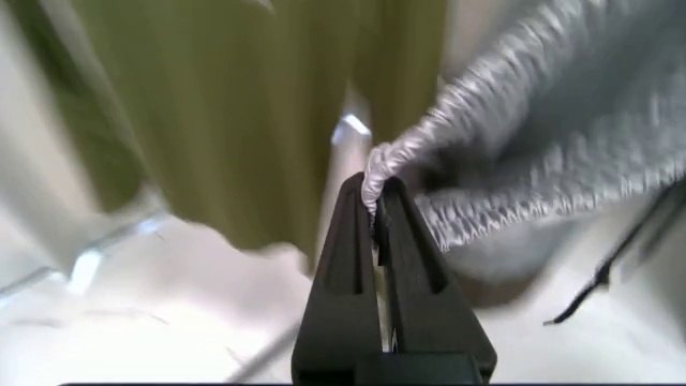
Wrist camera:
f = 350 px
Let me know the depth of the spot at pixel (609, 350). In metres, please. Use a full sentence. From the lens, the spot at pixel (609, 350) is about 0.762 m away.
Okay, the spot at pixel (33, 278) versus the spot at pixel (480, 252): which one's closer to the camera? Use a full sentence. In the comparison between the spot at pixel (33, 278) and the spot at pixel (480, 252), the closer to the camera is the spot at pixel (480, 252).
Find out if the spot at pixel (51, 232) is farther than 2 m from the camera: no
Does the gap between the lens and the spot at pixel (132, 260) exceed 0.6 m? yes
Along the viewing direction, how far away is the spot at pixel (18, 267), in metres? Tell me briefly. The depth of the spot at pixel (18, 267) is 0.901 m.
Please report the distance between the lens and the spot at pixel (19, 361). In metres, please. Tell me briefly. The depth of the spot at pixel (19, 361) is 0.788 m.
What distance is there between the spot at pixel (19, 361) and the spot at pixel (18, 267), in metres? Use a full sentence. The Euclidean distance from the spot at pixel (19, 361) to the spot at pixel (18, 267) measures 0.248 m.
